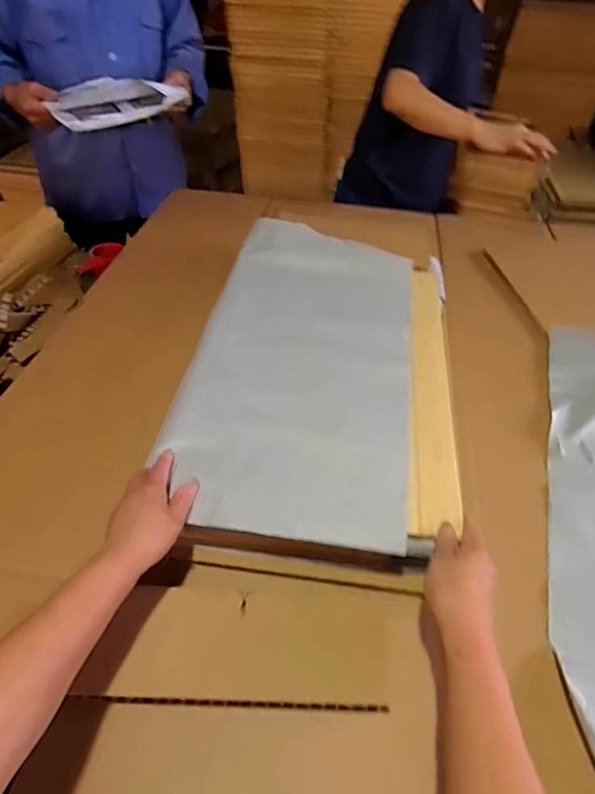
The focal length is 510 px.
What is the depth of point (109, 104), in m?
1.17
